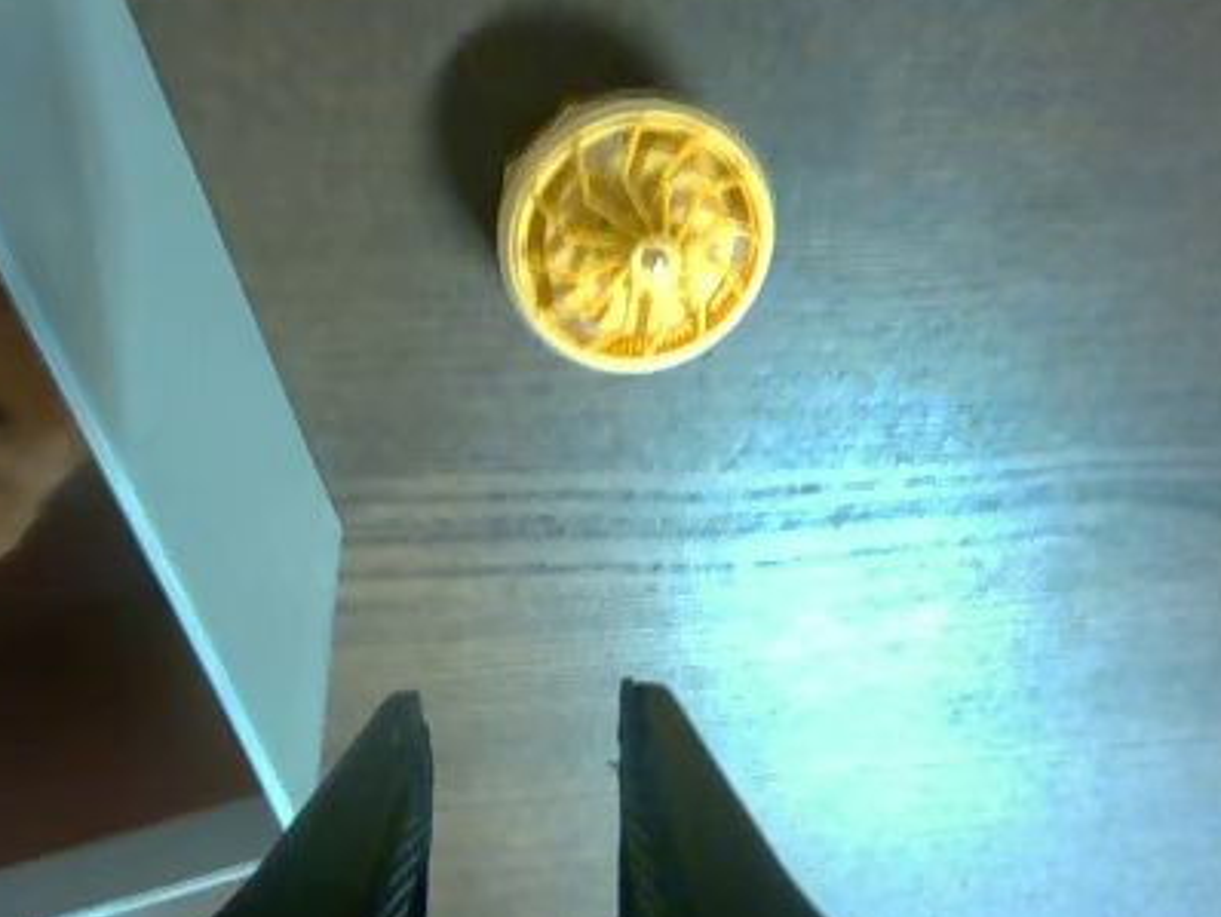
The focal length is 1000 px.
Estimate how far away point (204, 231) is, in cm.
19.4
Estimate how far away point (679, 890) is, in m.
0.065
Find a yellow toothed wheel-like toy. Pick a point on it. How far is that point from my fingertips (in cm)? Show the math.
Where the fingertips would meet: pixel (495, 745), depth ≈ 9.5 cm
Yellow toothed wheel-like toy: pixel (639, 194), depth ≈ 18.3 cm
Ahead = object depth − fingertip depth = 18.3 − 9.5 = 8.8 cm
Right of the fingertips ≈ 2.6 cm
Down from the fingertips ≈ -6.9 cm
Distance = √(ahead² + right² + down²) = √(8.8² + 2.6² + (-6.9)²) = 11.5 cm
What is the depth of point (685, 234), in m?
0.185
